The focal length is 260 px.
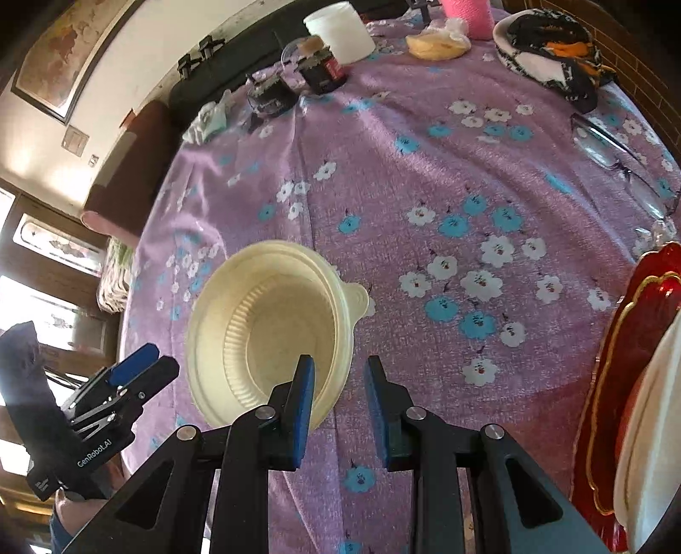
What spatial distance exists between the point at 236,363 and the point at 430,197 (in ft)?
0.68

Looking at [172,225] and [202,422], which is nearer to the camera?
[202,422]

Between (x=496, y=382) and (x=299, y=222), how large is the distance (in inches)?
8.24

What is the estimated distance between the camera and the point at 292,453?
0.07m

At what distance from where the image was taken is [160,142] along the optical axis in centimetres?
116.1

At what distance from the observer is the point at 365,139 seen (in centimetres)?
23.3

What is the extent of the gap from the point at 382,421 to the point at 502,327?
0.11m

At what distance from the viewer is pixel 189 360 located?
18.2cm

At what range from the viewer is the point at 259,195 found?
0.28 metres

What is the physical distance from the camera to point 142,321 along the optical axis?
0.35 meters

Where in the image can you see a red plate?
[639,341]

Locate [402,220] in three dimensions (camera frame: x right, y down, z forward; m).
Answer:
(0.052, -0.057, 0.193)

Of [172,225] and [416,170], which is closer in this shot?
[416,170]

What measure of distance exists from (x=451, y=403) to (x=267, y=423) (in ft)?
0.40

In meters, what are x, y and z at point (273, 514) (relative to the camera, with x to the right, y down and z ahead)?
(-0.055, 0.195, 0.166)

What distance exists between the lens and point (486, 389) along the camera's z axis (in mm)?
135

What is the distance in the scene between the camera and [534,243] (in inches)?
5.57

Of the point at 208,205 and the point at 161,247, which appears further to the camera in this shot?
the point at 161,247
